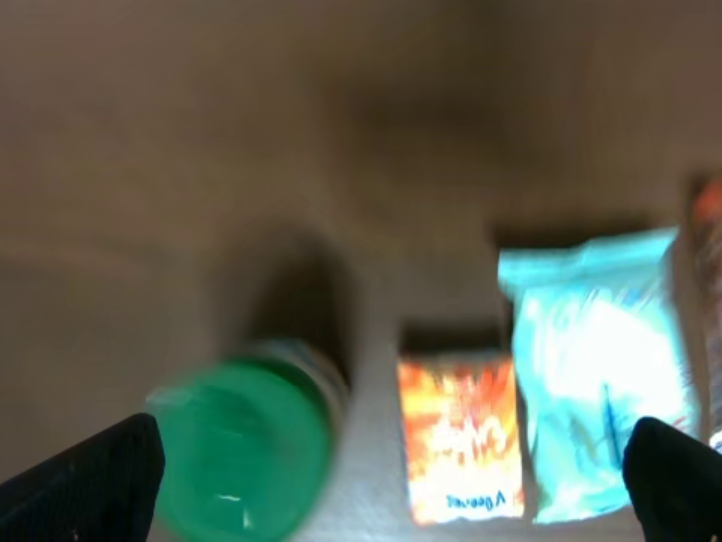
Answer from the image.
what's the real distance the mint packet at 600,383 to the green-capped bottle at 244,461 0.156 m
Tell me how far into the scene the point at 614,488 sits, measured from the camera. 0.215 m
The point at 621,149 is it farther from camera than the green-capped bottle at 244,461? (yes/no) Yes
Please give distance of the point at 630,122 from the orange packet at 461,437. 0.178 m
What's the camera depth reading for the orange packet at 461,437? 0.213 m
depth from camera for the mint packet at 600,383 0.215 m
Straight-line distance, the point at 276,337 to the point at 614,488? 0.175 m
